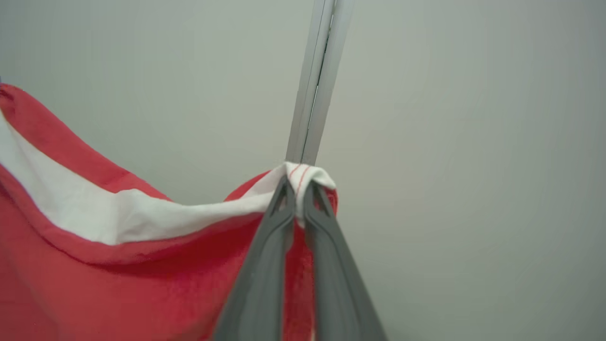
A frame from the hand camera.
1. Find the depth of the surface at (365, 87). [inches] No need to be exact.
18 in.
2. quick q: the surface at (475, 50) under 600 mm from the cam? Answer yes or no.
Yes.
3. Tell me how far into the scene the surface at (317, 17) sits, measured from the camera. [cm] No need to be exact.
44 cm.
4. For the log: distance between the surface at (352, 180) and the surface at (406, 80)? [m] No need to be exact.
0.22 m.
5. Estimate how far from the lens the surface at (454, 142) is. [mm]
439 mm.
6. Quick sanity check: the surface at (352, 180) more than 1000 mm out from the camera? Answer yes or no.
No.
